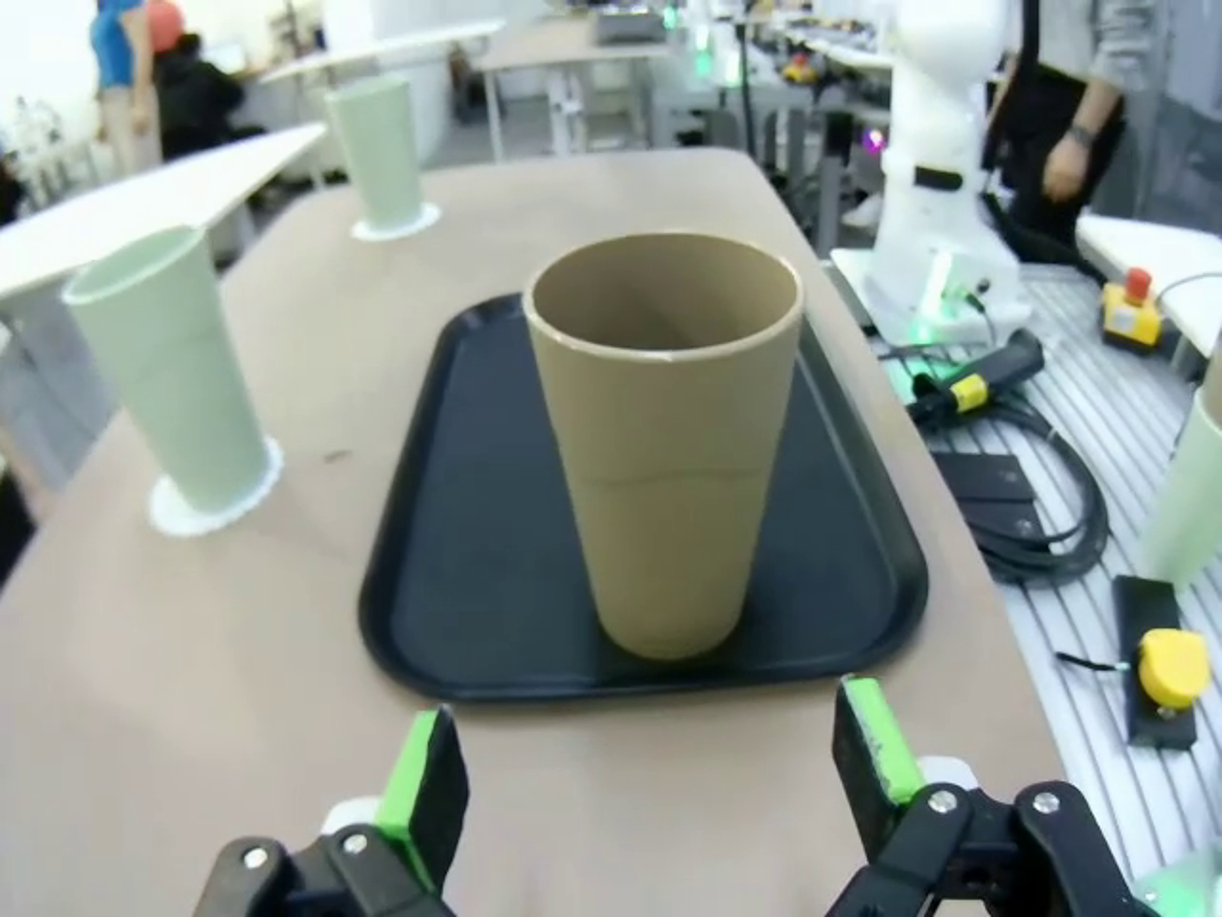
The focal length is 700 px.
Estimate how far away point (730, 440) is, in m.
0.20
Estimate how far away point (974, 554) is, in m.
0.32
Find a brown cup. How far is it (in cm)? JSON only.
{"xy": [667, 440], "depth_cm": 19.5}
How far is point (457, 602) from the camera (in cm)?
32.0
